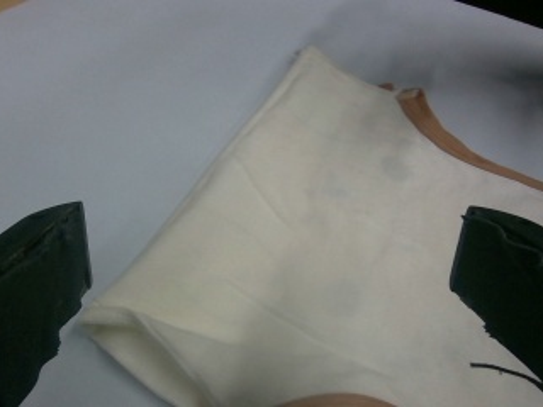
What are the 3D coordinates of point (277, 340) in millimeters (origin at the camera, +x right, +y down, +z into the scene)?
(2, 65, 177)

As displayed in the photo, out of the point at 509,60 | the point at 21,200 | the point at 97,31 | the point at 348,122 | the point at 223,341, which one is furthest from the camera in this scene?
the point at 509,60

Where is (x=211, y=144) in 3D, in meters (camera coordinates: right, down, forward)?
(-0.042, -0.040, 0.250)

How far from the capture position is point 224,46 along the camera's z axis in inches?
12.94

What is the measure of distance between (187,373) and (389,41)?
1.177 ft

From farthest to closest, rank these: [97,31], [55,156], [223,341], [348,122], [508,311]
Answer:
1. [97,31]
2. [348,122]
3. [55,156]
4. [223,341]
5. [508,311]

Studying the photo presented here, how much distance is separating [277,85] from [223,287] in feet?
0.598

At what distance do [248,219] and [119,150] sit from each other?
0.098m

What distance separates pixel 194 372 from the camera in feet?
0.531

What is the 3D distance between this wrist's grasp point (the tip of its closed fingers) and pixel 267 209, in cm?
11.0

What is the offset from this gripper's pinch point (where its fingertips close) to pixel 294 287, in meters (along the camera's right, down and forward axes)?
(0.013, 0.036, 0.082)

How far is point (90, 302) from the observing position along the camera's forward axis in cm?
17.2

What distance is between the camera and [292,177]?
0.796 feet

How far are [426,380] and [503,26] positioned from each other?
436 mm

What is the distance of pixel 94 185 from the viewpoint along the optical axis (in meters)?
0.214

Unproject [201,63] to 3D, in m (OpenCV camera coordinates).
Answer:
(-0.060, -0.119, 0.307)

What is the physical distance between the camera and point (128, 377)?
156mm

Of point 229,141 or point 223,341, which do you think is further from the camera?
point 229,141

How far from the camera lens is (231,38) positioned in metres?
0.339

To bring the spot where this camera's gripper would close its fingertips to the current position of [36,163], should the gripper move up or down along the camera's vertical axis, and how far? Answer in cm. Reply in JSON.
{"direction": "up", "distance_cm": 3.3}

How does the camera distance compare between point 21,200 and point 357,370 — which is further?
point 21,200

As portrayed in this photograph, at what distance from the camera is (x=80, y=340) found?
0.161 m

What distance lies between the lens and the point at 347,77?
1.073 ft

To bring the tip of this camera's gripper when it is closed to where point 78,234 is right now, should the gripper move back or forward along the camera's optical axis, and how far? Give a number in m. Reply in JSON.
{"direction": "back", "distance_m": 0.038}

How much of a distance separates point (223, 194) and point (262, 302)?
0.237 feet

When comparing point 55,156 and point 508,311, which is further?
point 55,156

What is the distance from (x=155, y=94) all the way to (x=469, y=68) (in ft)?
0.975
